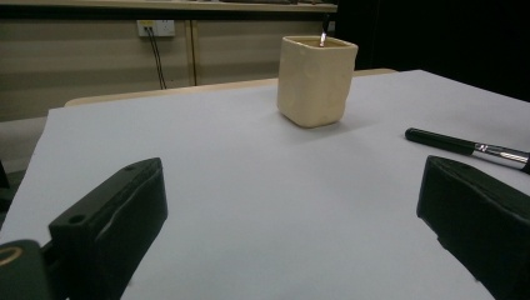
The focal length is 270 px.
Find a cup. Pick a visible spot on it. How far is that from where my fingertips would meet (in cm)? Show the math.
Where the fingertips would meet: pixel (288, 167), depth ≈ 11.4 cm
Cup: pixel (316, 66), depth ≈ 32.6 cm
Ahead = object depth - fingertip depth = 32.6 - 11.4 = 21.2 cm
Right of the fingertips ≈ 5.2 cm
Down from the fingertips ≈ -10.7 cm
Distance = sqrt(ahead^2 + right^2 + down^2) = sqrt(21.2^2 + 5.2^2 + (-10.7)^2) = 24.3 cm
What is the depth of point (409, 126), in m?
0.40
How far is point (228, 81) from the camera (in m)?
1.66
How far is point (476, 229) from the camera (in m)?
0.07
